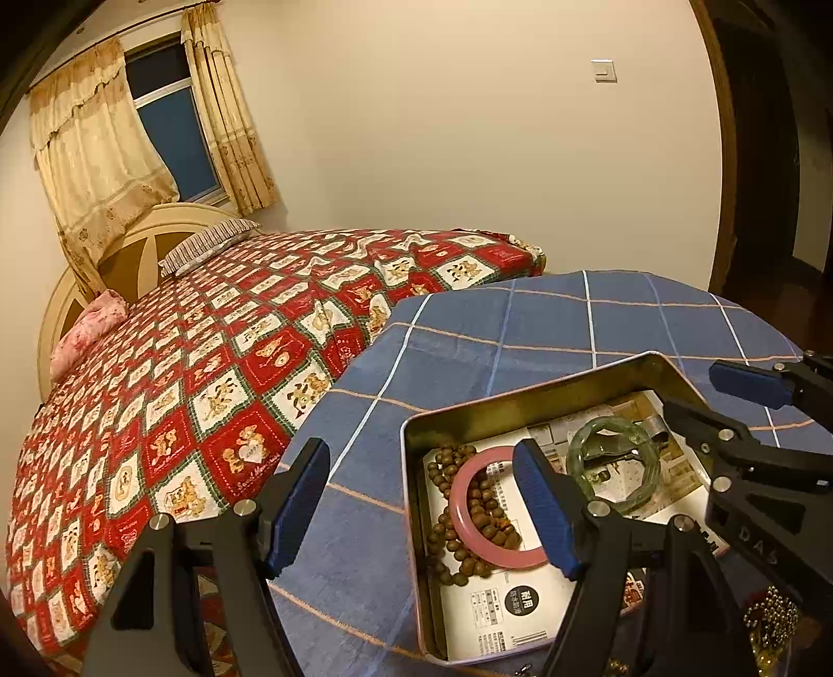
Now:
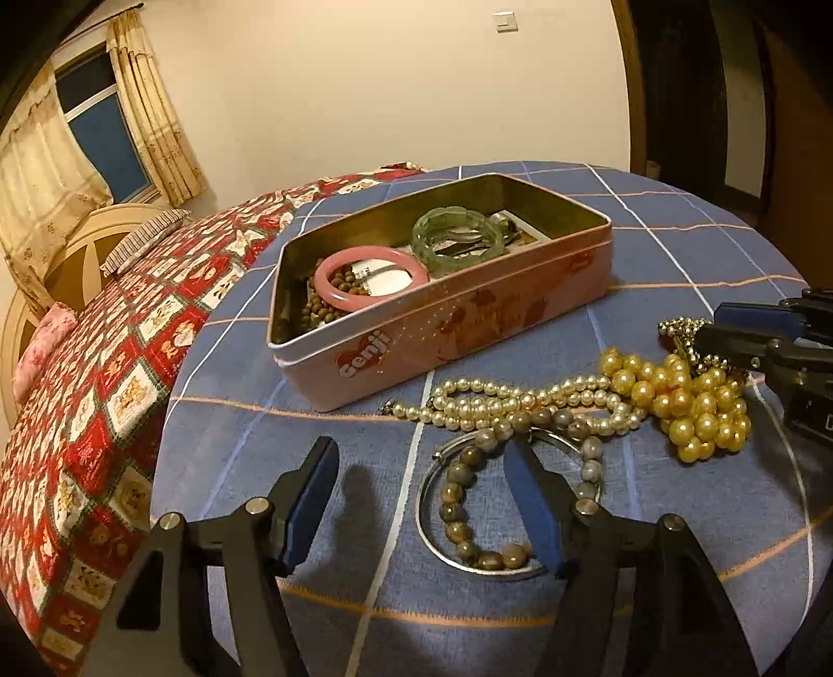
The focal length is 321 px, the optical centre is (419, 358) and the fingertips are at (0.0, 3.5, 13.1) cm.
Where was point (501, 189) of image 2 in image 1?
[659, 371]
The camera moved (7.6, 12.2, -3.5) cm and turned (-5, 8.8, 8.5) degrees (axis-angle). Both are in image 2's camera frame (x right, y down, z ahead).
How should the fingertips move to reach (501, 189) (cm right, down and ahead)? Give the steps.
Match in image 1: (659, 371)
Lens distortion: too large to triangulate
Depth ≈ 25.9 cm
Right of the camera ≈ 7.5 cm
Down from the camera ≈ -15.5 cm
Offset = (right, down, depth) - fingertips = (7.5, -15.5, 25.9) - (0.0, 3.5, 13.1) = (7.5, -19.0, 12.8) cm
Would the fingertips close on that exact spot? no
